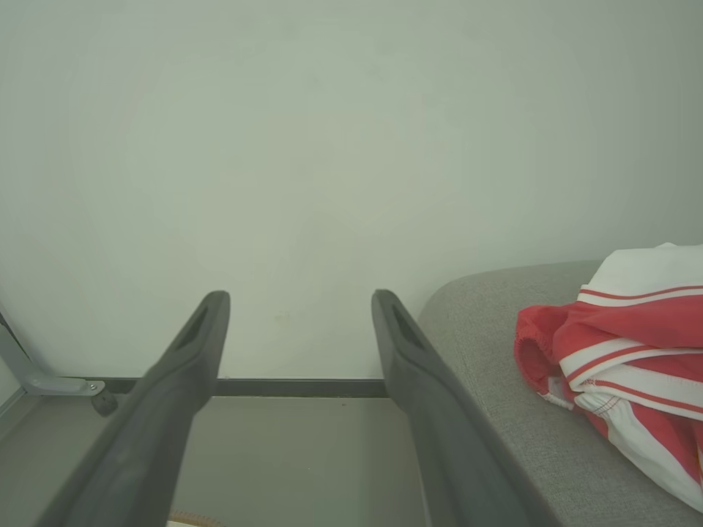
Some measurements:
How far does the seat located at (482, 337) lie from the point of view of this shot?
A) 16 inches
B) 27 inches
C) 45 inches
A
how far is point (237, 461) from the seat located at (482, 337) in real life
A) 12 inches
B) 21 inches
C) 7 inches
B
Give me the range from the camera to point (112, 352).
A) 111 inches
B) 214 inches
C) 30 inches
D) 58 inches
C
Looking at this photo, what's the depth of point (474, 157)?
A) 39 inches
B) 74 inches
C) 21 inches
C
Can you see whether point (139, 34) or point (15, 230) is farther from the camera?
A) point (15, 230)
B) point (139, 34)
A
